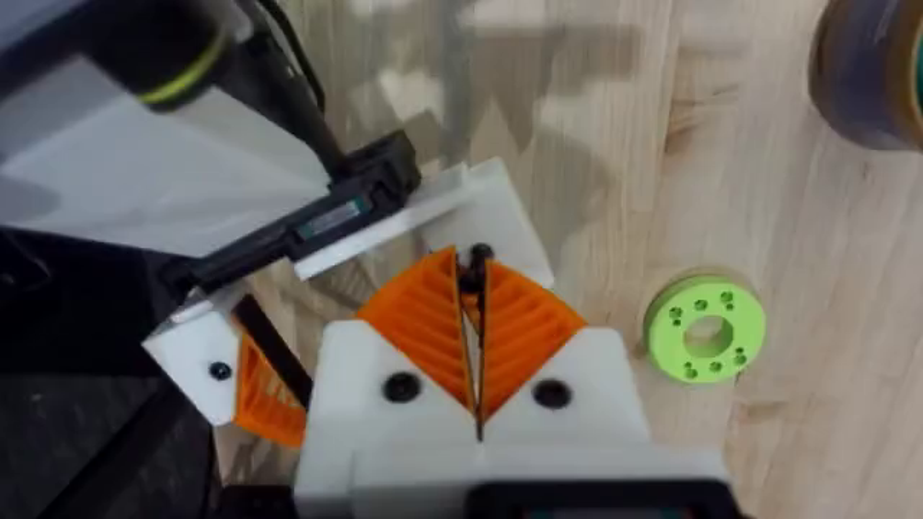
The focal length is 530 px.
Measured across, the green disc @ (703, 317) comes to 8.9 cm.
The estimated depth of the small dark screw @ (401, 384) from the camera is 14.0 cm.
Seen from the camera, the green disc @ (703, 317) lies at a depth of 41.7 cm.
